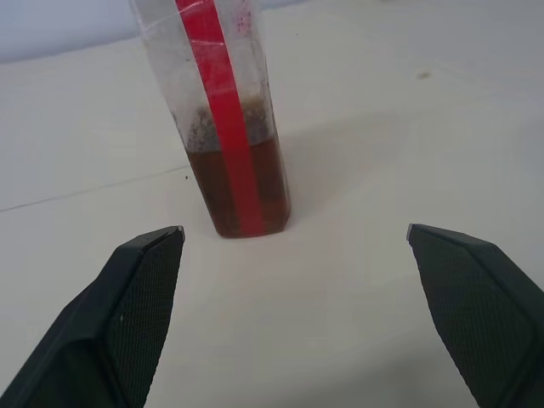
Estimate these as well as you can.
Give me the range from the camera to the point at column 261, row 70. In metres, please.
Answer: About 0.13 metres
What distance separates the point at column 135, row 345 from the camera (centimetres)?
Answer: About 7 centimetres
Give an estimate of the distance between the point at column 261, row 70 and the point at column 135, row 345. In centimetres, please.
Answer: About 11 centimetres
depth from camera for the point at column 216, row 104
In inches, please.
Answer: About 5 inches
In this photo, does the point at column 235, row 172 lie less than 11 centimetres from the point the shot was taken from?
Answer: No
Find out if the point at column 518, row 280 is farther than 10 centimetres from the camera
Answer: No
